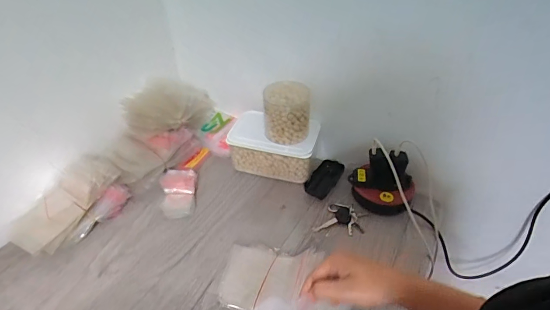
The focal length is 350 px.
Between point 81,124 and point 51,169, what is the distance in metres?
0.112

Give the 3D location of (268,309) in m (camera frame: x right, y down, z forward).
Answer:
(-0.008, 0.180, 0.404)

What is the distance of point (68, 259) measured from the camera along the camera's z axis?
0.626 meters

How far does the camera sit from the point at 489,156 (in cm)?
60.7

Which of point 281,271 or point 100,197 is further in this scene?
point 100,197

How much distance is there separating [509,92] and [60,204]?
0.790 metres

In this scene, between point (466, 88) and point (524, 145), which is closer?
point (466, 88)

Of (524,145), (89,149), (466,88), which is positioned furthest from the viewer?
(89,149)

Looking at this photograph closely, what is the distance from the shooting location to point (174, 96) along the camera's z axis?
2.586 feet

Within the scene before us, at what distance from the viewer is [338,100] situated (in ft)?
2.284

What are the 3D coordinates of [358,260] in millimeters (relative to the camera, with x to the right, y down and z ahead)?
(89, 112, 368)

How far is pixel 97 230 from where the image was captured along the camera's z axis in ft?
2.180

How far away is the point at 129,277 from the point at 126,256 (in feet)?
0.148

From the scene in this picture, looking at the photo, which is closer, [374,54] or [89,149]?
[374,54]

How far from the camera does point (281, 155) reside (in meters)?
0.710

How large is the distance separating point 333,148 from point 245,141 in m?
0.217

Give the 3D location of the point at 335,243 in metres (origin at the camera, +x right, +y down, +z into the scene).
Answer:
(0.111, 0.163, 0.640)

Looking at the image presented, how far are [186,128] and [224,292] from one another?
1.367 feet

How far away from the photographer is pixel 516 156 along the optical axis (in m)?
0.590

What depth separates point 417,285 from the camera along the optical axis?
1.199ft

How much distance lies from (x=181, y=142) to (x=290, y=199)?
11.54 inches

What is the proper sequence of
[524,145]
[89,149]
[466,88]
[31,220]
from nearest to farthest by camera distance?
[466,88] → [524,145] → [31,220] → [89,149]

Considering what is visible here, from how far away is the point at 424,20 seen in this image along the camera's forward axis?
0.372m
